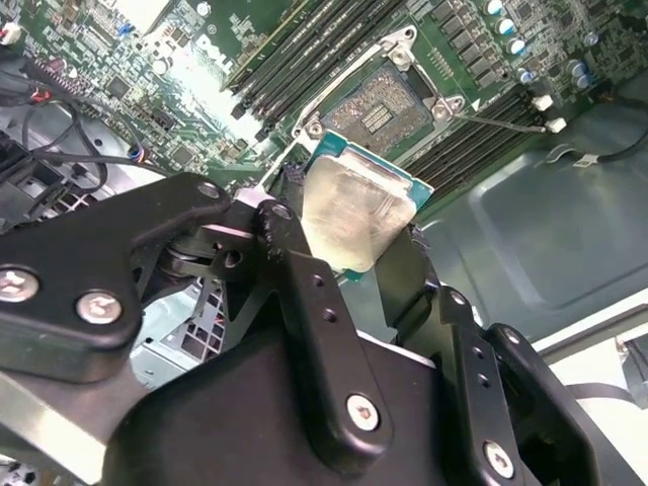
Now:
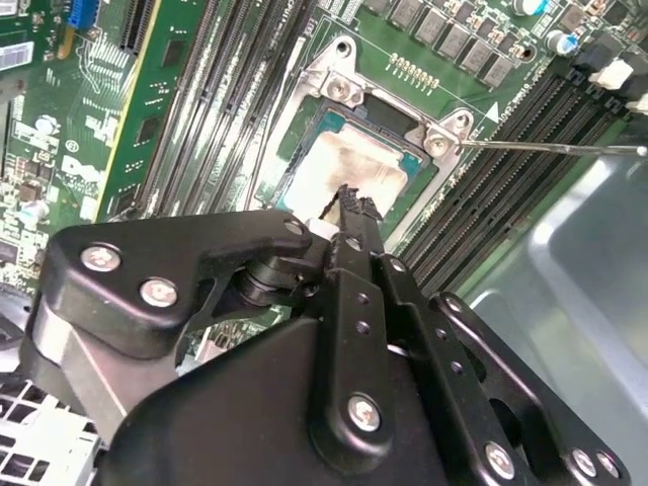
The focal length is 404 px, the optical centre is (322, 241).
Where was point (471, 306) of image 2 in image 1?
[422, 229]
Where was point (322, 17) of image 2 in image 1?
[404, 11]
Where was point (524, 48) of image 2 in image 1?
[504, 72]
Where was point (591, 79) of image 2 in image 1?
[532, 101]
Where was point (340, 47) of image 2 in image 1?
[407, 32]
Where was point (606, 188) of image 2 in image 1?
[522, 172]
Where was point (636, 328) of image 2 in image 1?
[515, 238]
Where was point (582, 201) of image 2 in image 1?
[506, 177]
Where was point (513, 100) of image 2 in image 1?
[489, 101]
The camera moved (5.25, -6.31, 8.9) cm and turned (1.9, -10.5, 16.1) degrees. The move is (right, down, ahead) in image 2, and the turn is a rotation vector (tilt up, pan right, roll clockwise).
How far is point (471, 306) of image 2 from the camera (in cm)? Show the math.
Same point in image 1: (422, 229)
Lens distortion: small
Without the rotation = (422, 229) rotated by (-1.9, 10.5, -16.1) degrees = (498, 202)
Shift in y = 202 - 306 = -104 px
Pixels from centre = 202 - 241 = -39 px
Depth = (focal length × move down - pixels from centre × move ahead) / shift = (404 × (-6.31) - (-39) × 8.9) / (-104) = (-2549.24 - (-347.1)) / (-104) = -2202.14 / (-104) = 21.2 cm
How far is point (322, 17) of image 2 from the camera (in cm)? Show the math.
Same point in image 1: (404, 11)
Lens distortion: small
Without the rotation = (404, 11) rotated by (-1.9, 10.5, -16.1) degrees = (413, -5)
Shift in x = 413 - 322 = 91 px
Pixels from centre = 413 - 322 = 91 px
Depth = (focal length × move right - pixels from centre × move ahead) / shift = (404 × 5.25 - 91 × 8.9) / 91 = (2121 - 809.9) / 91 = 1311.1 / 91 = 14.4 cm
